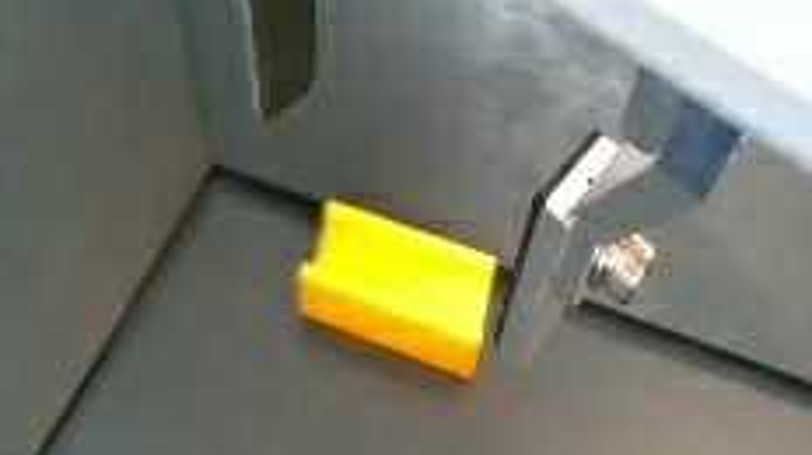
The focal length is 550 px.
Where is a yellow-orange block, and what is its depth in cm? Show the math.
Location: (407, 292)
Edge pixels: (315, 258), (486, 319)
Apparent span = sqrt((486 - 315)^2 + (319 - 258)^2) = 182 px
Real span: about 10.0 cm
Depth = focal length * real span / apparent span = 550 * 10.0 / 182 = 30.2 cm
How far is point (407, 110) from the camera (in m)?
0.330
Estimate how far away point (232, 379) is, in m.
0.296
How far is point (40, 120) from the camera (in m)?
0.283
